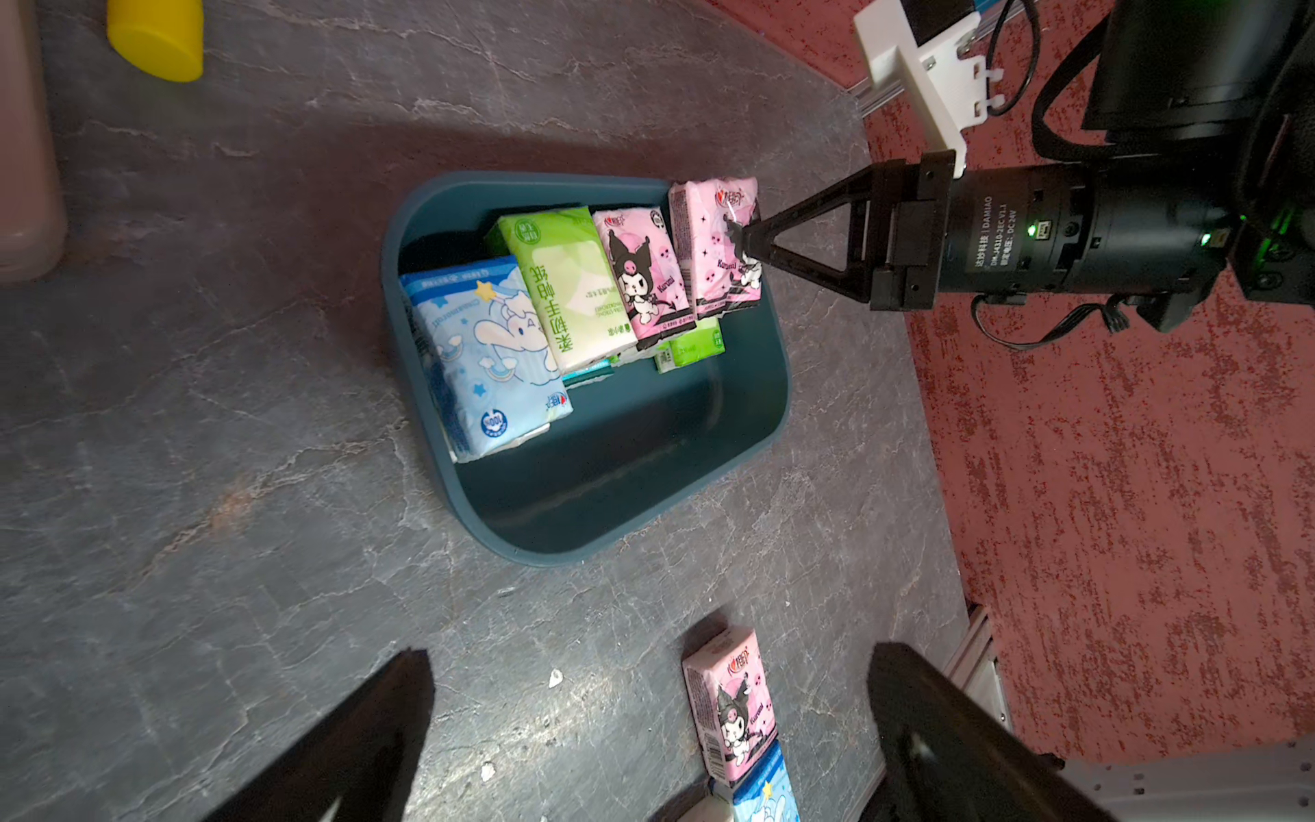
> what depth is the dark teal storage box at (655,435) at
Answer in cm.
Somewhere near 32.3 cm.
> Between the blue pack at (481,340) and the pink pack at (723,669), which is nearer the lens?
That's the blue pack.
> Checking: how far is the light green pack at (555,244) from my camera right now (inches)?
It's about 8.9 in away.
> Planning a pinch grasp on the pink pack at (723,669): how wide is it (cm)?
Approximately 5.5 cm.
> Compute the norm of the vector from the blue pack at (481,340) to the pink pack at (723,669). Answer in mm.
~244 mm
